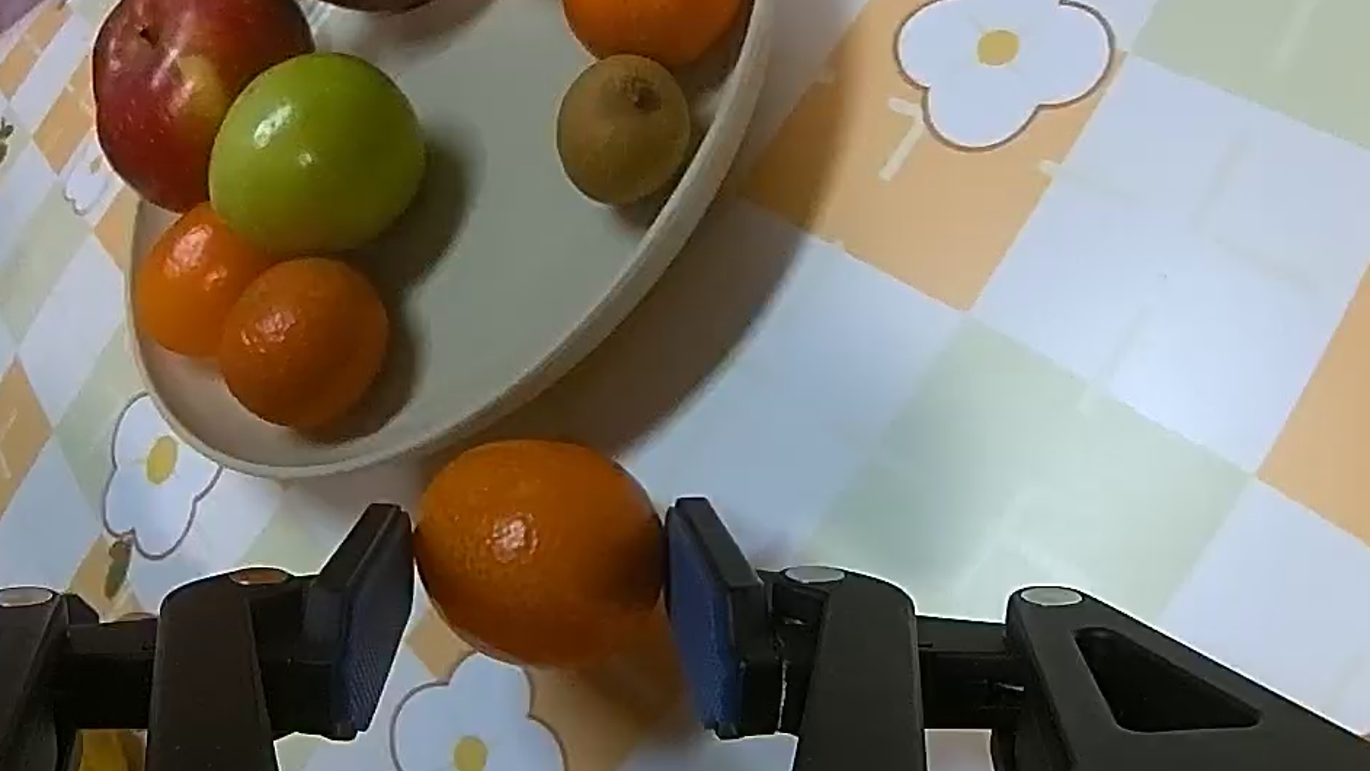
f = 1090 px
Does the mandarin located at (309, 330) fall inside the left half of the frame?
yes
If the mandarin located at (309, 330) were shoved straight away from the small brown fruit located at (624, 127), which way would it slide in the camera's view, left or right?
left
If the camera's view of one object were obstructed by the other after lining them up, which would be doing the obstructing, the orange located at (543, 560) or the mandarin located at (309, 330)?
the orange
